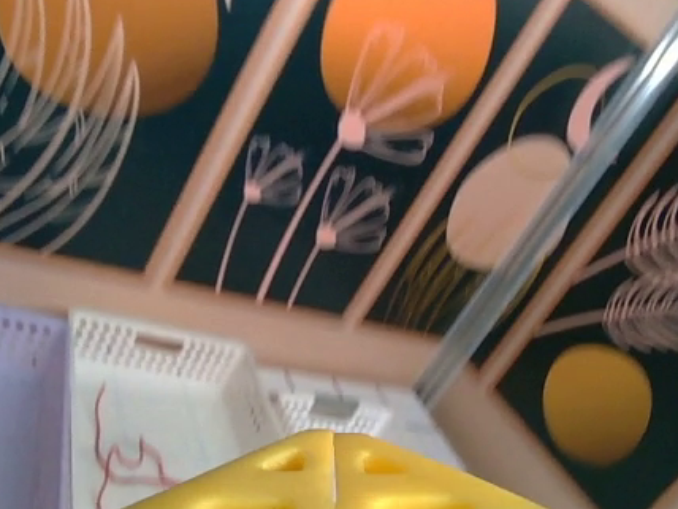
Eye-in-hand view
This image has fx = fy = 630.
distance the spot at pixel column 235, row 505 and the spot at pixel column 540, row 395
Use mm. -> 1074
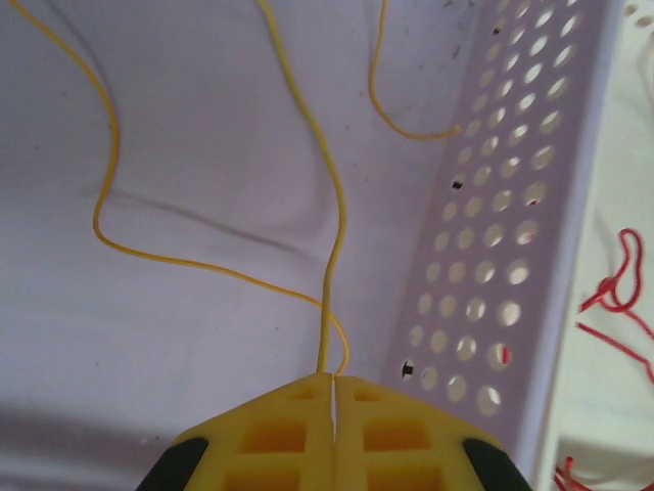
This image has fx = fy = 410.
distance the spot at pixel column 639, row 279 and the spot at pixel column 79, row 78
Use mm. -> 322
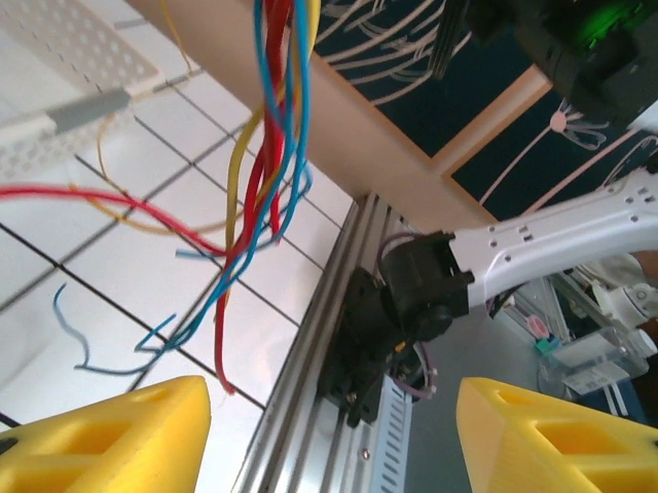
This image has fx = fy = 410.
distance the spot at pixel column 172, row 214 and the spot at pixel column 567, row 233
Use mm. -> 369
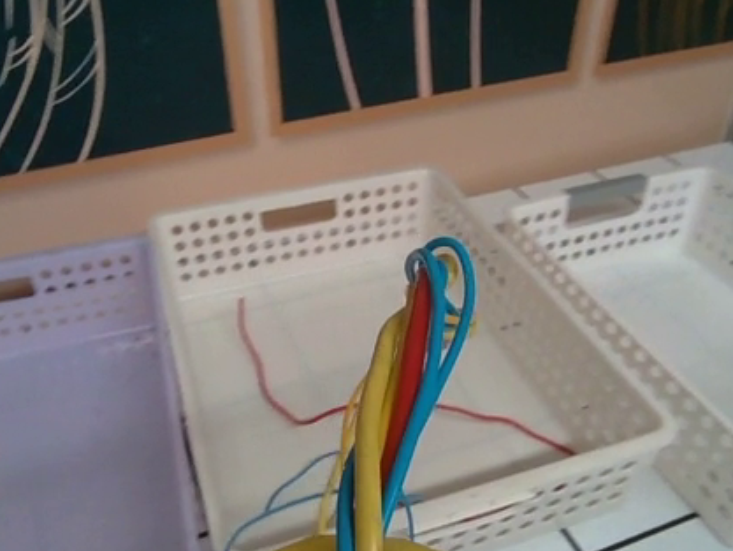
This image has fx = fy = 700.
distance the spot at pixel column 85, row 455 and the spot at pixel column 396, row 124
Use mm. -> 408
